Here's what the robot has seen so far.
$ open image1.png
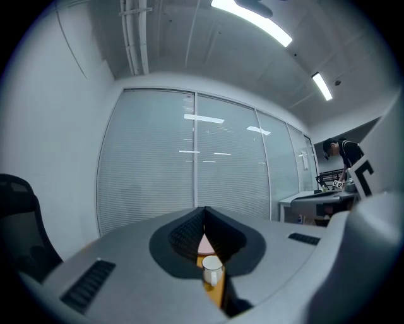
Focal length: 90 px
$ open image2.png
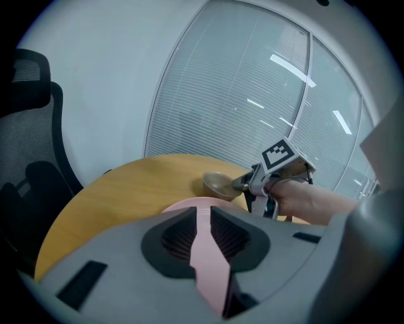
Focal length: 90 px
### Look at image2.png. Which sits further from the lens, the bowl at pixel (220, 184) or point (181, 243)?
bowl at pixel (220, 184)

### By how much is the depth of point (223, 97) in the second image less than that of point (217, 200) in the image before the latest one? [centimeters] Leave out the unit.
36.0

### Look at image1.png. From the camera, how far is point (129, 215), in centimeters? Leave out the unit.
67.1

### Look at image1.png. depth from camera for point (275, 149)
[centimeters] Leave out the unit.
129.7

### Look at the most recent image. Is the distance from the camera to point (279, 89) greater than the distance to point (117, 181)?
Yes.

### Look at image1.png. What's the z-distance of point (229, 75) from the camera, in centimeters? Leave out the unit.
139.6

